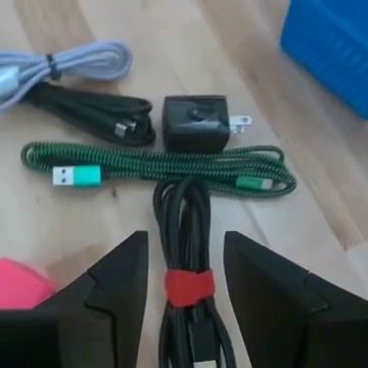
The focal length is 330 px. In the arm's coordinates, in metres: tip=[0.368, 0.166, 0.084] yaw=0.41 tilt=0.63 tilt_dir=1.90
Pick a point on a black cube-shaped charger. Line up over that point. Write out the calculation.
Black cube-shaped charger: at (198, 123)
Where the gripper would land: (166, 257)
Offset right in the image ≈ 0.019 m
Offset up in the image ≈ 0.080 m
Image right, in the arm's axes = (cos(yaw), sin(yaw)) = (cos(0.41), sin(0.41)) = (0.917, 0.399)
Image up, in the arm's axes = (-sin(yaw), cos(yaw)) = (-0.399, 0.917)
Move = offset right · image right + offset up · image up = 0.019 · (0.917, 0.399) + 0.080 · (-0.399, 0.917) = (-0.014, 0.081) m
Goal = tip + move = (0.368, 0.166) + (-0.014, 0.081) = (0.354, 0.247) m
Distance to move = √((-0.014)² + 0.081²) = 0.082 m
Lined up already (within 0.02 m)? 0.082 ≥ 0.02, so no
